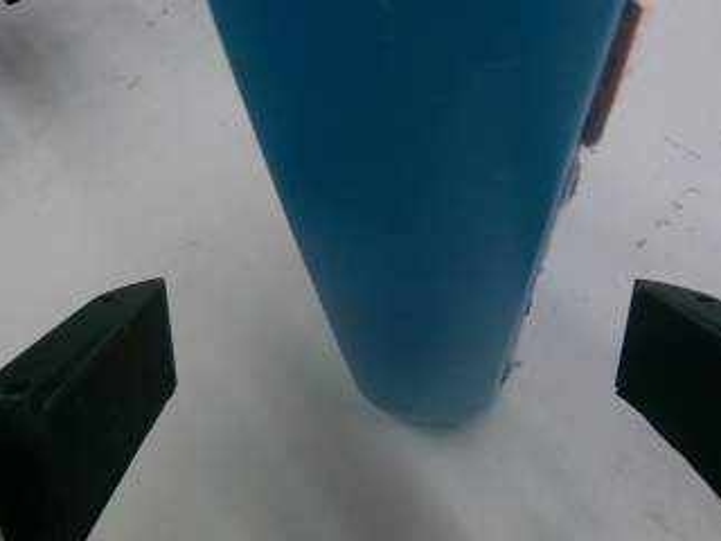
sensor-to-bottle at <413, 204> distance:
2.3 inches
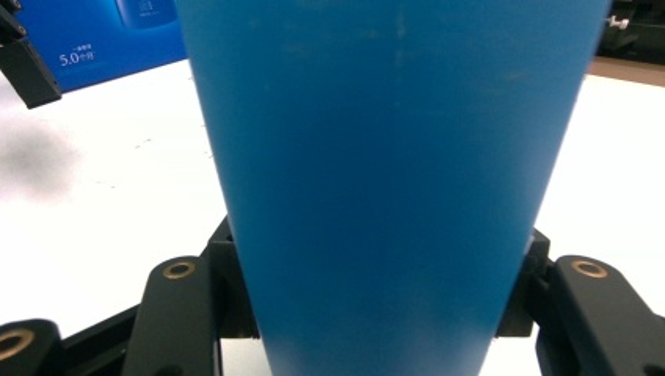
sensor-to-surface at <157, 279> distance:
2.7 inches
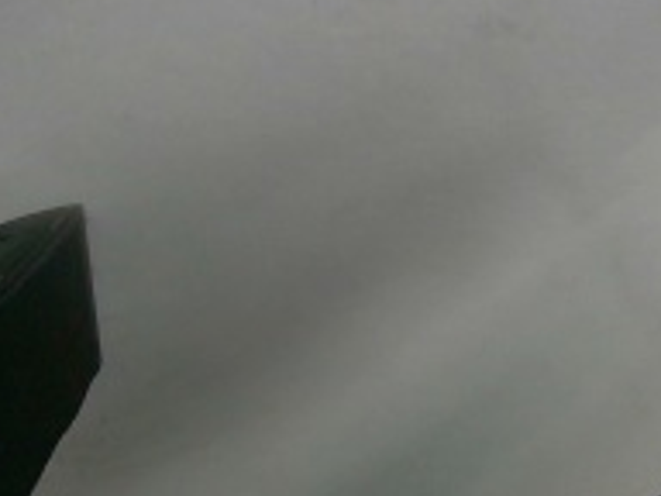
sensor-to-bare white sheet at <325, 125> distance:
4.7 inches
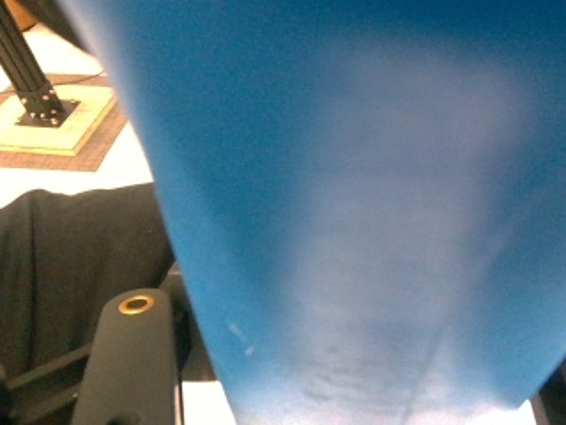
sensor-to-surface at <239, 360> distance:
2.7 inches
